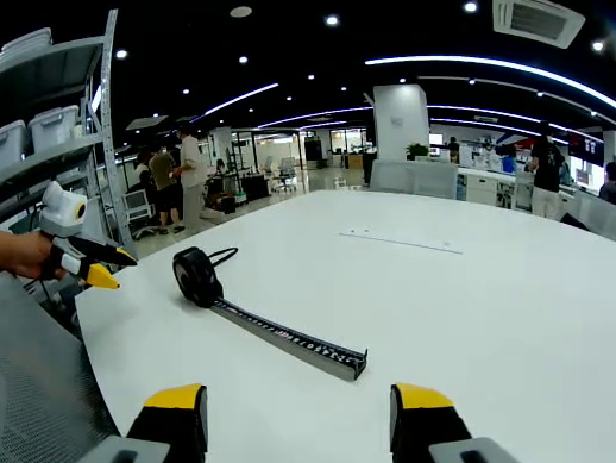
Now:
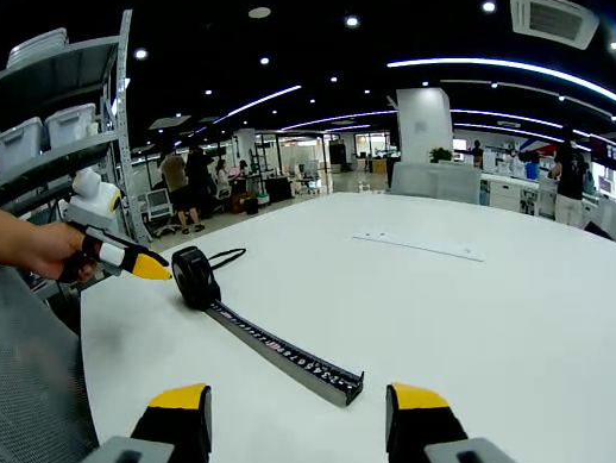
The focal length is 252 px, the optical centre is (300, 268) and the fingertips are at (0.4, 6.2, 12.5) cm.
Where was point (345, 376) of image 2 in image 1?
[351, 355]
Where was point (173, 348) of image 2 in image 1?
[180, 344]
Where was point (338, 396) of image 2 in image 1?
[346, 372]
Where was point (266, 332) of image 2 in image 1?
[274, 323]
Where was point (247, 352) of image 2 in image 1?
[257, 343]
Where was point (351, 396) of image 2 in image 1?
[358, 371]
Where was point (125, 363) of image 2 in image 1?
[134, 362]
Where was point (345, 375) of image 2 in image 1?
[350, 354]
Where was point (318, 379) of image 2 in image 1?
[327, 359]
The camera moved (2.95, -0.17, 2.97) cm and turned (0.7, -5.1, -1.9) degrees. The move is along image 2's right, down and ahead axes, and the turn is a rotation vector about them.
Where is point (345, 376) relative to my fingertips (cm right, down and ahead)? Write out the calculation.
In image 1: (351, 355)
Lens distortion: small
With the camera's turn undone = (351, 355) rotated by (-0.7, 5.1, 1.9) degrees = (372, 362)
Disparity in x = 372 - 345 = 27 px
Pixels from centre = 372 - 300 = 72 px
Depth = (focal length * move right - pixels from centre * move ahead) / disparity = (252 * 2.95 - 72 * 2.97) / 27 = (743.4 - 213.84) / 27 = 529.56 / 27 = 19.6 cm
Right of the camera ≈ 3.8 cm
Down from the camera ≈ 9.1 cm
Offset = (right, down, depth) - fingertips = (3.8, 9.1, 19.6) - (0.4, 6.2, 12.5) = (3.4, 2.9, 7.1) cm
Between the fingers? no
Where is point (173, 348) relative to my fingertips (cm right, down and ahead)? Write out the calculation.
In image 1: (180, 344)
Lens distortion: too large to triangulate
Estimated depth ≈ 27.1 cm
Right of the camera ≈ -15.7 cm
Down from the camera ≈ 9.8 cm
Offset = (right, down, depth) - fingertips = (-15.7, 9.8, 27.1) - (0.4, 6.2, 12.5) = (-16.1, 3.6, 14.6) cm
Between the fingers? no
